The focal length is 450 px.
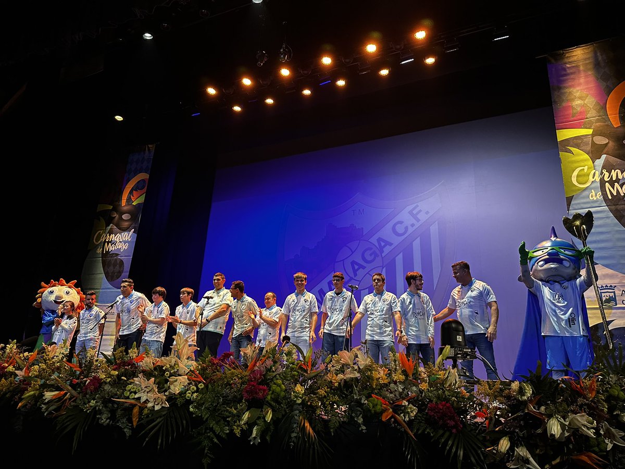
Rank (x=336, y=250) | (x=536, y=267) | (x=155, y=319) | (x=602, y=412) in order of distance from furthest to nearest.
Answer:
(x=336, y=250)
(x=155, y=319)
(x=536, y=267)
(x=602, y=412)

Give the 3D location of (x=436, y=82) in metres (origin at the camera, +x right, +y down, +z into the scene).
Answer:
(2.23, -2.74, 8.04)

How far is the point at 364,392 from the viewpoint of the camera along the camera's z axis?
198cm

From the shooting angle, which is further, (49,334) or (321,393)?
(49,334)

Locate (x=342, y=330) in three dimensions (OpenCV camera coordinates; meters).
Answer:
(0.45, 1.45, 6.76)

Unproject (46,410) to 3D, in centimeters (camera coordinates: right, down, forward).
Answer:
(-141, 93, 236)

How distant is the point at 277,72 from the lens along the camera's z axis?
815 cm

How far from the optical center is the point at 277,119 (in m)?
9.70

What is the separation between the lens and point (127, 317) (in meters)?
7.28

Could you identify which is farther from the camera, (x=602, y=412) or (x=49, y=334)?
(x=49, y=334)

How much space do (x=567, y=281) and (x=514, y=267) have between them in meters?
1.85

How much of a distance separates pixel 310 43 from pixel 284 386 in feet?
22.4

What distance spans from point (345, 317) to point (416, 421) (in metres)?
4.91

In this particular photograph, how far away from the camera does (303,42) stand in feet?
25.0

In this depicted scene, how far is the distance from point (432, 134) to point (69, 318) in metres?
7.07

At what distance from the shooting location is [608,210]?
5898 millimetres

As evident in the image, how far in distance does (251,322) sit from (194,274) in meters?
3.07

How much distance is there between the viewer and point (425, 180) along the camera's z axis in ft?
26.8

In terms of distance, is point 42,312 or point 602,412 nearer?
point 602,412

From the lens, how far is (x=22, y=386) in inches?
103

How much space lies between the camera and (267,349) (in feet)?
7.36

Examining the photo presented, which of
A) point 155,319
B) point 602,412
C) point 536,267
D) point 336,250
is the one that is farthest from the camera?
point 336,250

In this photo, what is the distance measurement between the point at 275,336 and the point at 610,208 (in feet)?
16.8
